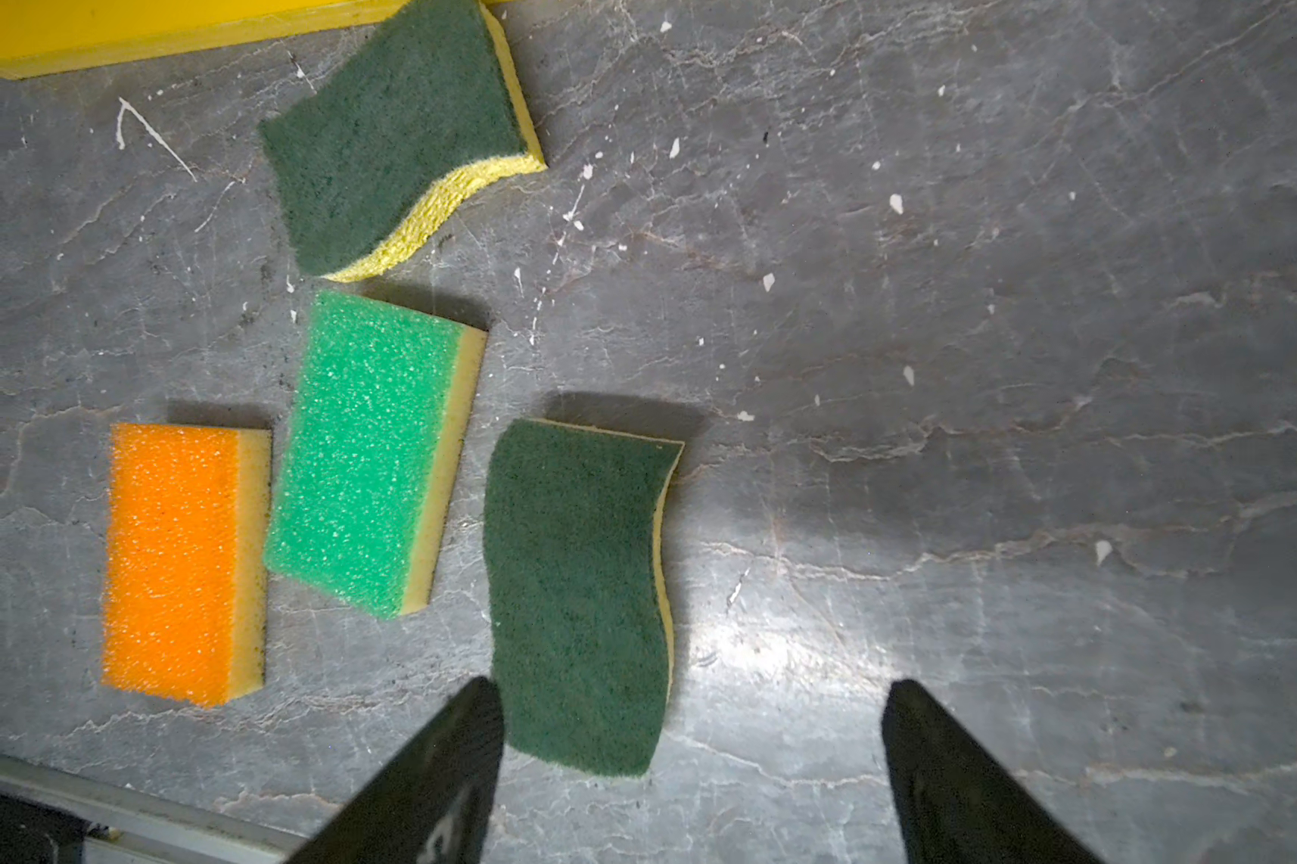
(1) If the orange sponge located at 177,561 had to go to where the bright green sponge located at 370,451 is, what would the move be in the camera's left/right, up/down and forward/back directions? I need it in millimetres.
Solution: 104 mm to the right; 49 mm up; 25 mm back.
(2) Given a 30 mm finger opening, is the bright green sponge located at 370,451 narrow enough? Yes or no?
Solution: No.
